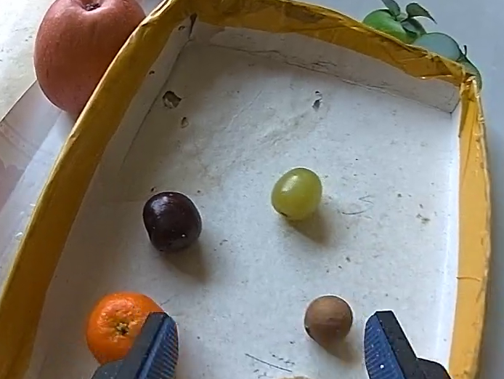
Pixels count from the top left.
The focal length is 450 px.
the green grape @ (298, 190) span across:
2.3 centimetres
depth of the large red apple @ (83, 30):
19.8 centimetres
